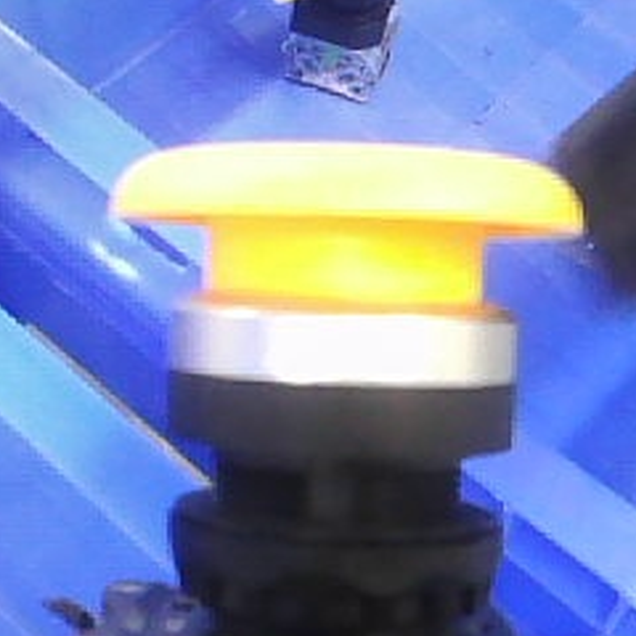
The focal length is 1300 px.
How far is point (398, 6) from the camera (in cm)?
50.3
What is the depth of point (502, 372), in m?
0.102
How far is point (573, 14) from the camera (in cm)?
50.9
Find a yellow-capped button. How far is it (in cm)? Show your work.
Position in the image: (321, 223)
Edge pixels: (208, 226), (581, 226)
Apparent size = 581 - 208 = 373 px
Real size ~ 2.9 cm
Depth = focal length * real size / apparent size = 1300 * 2.9 / 373 = 10.1 cm
